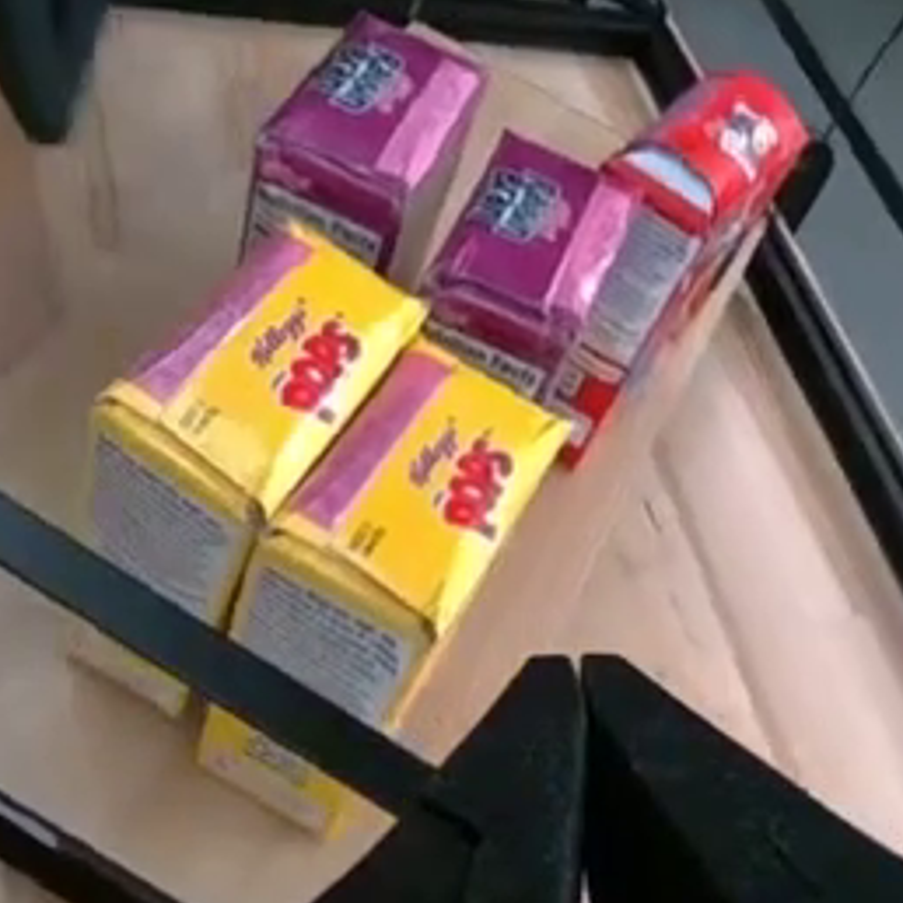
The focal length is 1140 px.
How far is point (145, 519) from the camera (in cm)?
23.5
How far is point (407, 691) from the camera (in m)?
0.231
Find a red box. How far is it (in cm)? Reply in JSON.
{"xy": [712, 159], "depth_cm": 32.3}
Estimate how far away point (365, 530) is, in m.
0.220
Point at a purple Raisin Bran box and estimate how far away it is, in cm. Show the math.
Position in the image: (533, 243)
Edge pixels: (451, 228), (592, 298)
Size in the image = √((592 − 451)² + (298 − 228)²) = 157 px
True size ≈ 3.8 cm
Depth = focal length × true size ÷ size in the image = 1140 × 3.8 ÷ 157 = 27.6 cm
